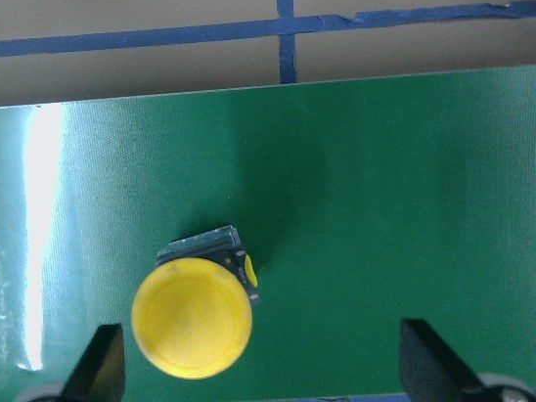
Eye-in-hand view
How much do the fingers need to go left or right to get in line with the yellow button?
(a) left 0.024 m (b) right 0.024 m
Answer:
a
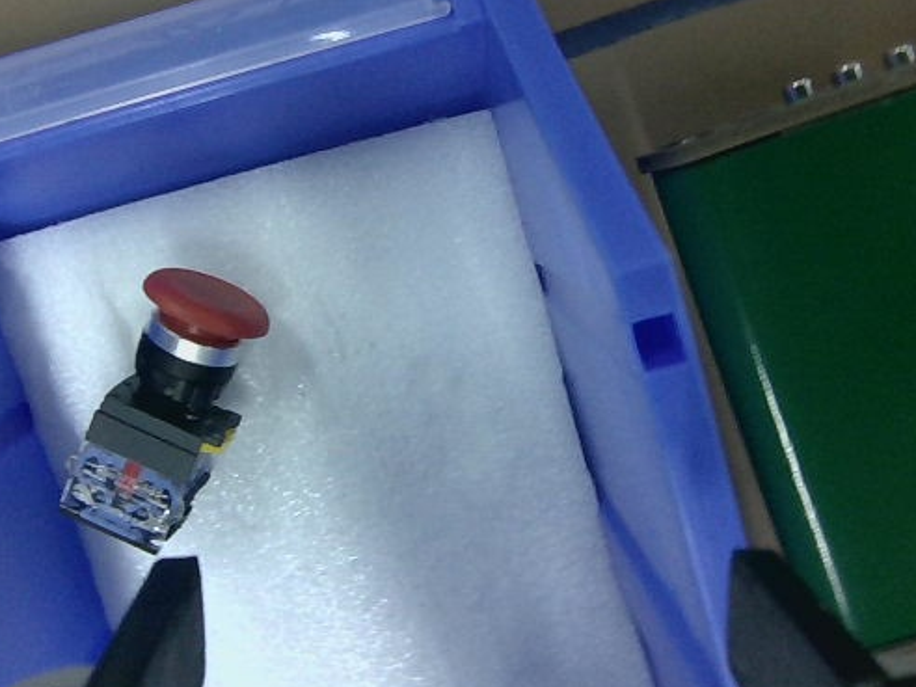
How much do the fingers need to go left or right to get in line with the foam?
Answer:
left 0.013 m
